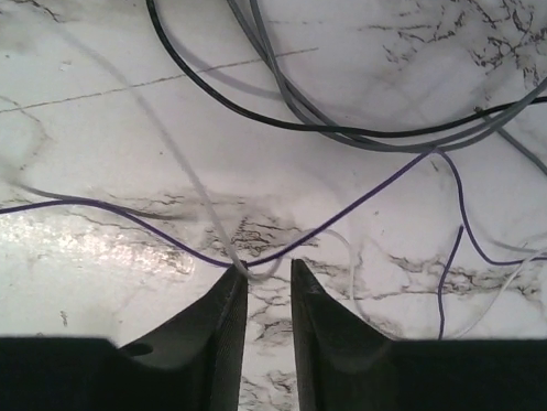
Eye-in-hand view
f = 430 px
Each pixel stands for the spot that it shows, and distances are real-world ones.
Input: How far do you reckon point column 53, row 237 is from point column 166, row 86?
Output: Around 80mm.
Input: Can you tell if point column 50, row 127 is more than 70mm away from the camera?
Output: Yes
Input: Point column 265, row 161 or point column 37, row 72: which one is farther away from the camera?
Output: Point column 265, row 161, it's more distant.
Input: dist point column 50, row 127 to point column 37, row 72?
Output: Estimated: 20mm.
